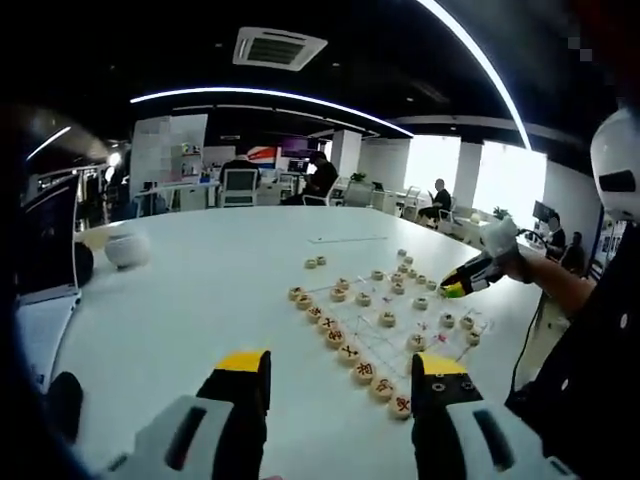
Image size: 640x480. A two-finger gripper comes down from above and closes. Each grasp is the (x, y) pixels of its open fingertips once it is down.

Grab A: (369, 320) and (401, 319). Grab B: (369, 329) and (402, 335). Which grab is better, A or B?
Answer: A

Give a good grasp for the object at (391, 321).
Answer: [[372, 316], [401, 324]]

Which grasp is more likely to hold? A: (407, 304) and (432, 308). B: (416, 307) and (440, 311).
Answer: A

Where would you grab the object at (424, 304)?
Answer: [[408, 300], [431, 308]]

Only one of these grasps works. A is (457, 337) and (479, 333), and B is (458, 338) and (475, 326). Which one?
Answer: A

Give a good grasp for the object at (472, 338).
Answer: [[460, 338], [481, 339]]

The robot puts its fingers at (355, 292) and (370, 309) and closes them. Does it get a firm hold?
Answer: Yes

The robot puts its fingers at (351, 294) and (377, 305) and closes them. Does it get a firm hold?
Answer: Yes

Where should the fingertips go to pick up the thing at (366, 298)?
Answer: [[349, 297], [375, 303]]

